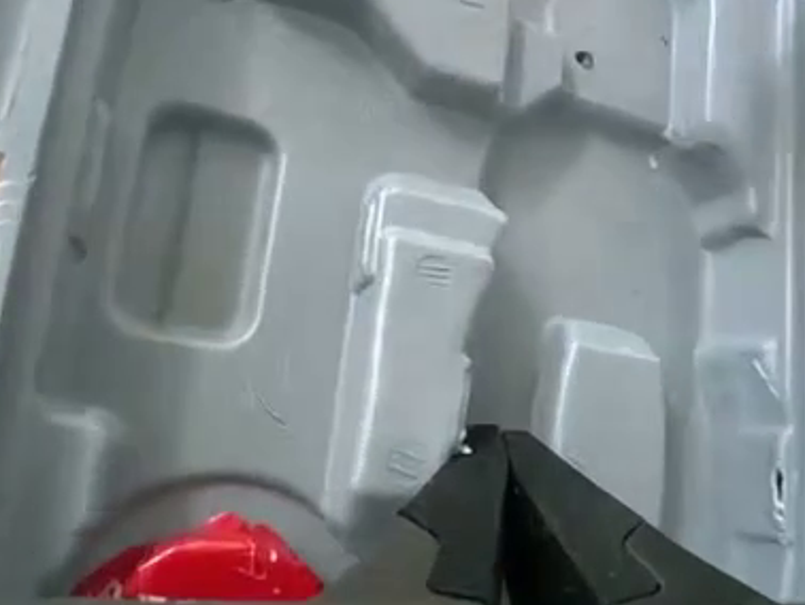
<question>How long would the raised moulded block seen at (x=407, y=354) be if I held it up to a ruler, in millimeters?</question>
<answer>48 mm</answer>
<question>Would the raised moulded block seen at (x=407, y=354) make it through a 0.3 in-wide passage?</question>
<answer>no</answer>
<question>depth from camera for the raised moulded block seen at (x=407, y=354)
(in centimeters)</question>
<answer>9.7 cm</answer>
